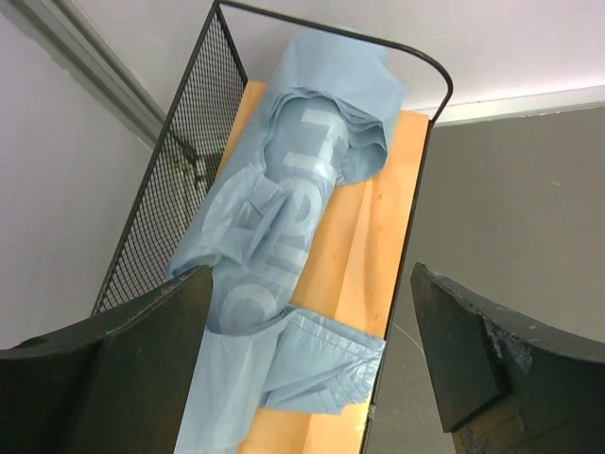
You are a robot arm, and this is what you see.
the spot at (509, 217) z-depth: 0.43 m
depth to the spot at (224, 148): 0.29 m
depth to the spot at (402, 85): 0.27 m
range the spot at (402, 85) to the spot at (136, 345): 0.25 m
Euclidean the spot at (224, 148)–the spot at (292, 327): 0.15 m
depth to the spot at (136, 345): 0.09 m
